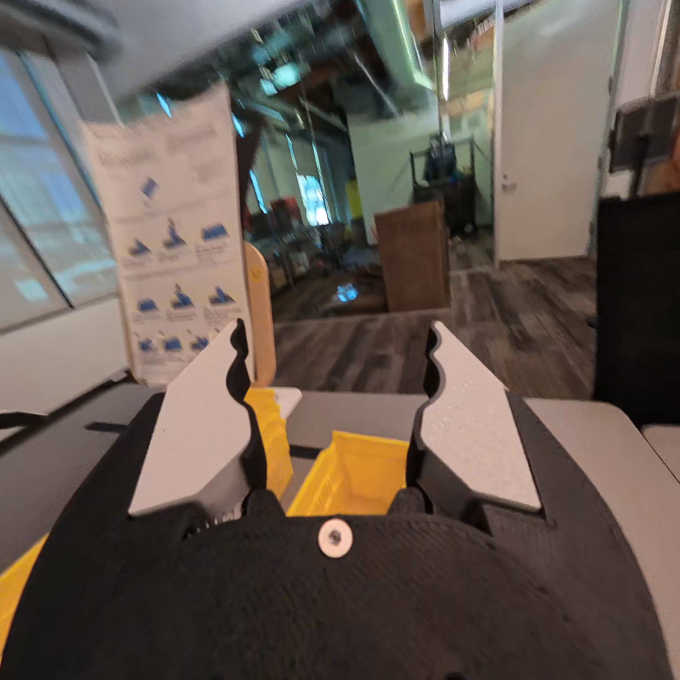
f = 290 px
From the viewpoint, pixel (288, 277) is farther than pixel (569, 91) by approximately 1.99 m.
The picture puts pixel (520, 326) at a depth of 2.16 m.
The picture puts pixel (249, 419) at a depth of 0.08 m.
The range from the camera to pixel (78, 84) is 2.58 m.
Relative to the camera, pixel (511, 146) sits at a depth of 3.13 m.
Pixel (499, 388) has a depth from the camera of 0.09 m.
